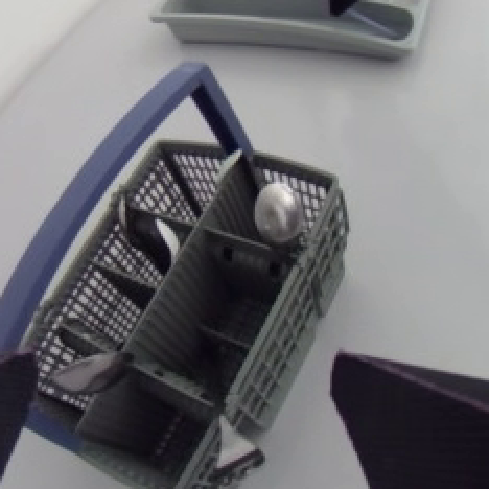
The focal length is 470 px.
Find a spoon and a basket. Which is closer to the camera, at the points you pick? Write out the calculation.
Spoon: pixel (272, 205), depth ≈ 25.9 cm
Basket: pixel (205, 304), depth ≈ 34.3 cm
Comparison: 25.9 < 34.3
Closer to the camera: spoon
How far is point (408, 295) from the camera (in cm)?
34.8
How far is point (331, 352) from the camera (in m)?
0.350
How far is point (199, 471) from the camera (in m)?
0.237
